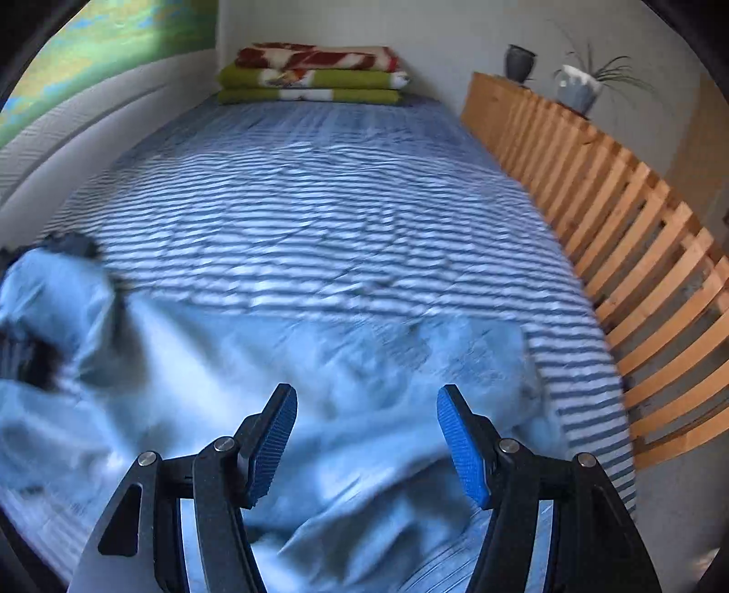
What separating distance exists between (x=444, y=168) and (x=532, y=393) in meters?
0.531

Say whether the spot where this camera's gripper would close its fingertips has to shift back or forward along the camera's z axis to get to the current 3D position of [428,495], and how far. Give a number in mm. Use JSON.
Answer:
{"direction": "forward", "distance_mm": 49}

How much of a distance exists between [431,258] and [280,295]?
208mm

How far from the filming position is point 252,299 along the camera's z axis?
0.310 m

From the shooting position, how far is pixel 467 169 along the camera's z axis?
0.595 meters

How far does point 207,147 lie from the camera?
584 mm

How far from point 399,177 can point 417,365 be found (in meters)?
0.401

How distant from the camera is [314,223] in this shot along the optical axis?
0.396 m

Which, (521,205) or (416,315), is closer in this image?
(416,315)

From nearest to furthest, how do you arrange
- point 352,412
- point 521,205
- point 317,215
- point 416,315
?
point 352,412
point 416,315
point 317,215
point 521,205

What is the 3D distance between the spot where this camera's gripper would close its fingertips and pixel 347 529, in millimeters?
118

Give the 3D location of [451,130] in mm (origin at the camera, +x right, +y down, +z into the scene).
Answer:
(317, -690, 834)

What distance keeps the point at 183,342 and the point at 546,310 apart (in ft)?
1.535

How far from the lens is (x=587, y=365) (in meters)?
0.299

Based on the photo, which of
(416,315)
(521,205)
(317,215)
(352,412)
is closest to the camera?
(352,412)

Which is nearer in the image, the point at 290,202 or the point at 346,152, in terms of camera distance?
the point at 290,202

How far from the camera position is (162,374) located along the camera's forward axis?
0.760 feet

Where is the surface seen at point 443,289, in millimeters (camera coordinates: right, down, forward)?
(99, -35, 348)

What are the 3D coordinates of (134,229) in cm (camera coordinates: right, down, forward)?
(-43.4, -16.5, 37.1)

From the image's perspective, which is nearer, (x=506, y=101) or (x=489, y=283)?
(x=489, y=283)

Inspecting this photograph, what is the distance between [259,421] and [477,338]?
28.1cm

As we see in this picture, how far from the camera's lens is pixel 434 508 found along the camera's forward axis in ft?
0.575

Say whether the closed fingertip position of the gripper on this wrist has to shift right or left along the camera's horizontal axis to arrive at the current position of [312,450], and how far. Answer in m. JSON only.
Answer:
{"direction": "left", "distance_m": 0.042}

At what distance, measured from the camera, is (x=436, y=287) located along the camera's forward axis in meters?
0.350

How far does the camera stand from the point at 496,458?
0.229 ft

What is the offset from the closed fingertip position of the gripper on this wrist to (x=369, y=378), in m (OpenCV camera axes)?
(0.002, 0.022, 0.140)

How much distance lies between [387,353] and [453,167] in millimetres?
534
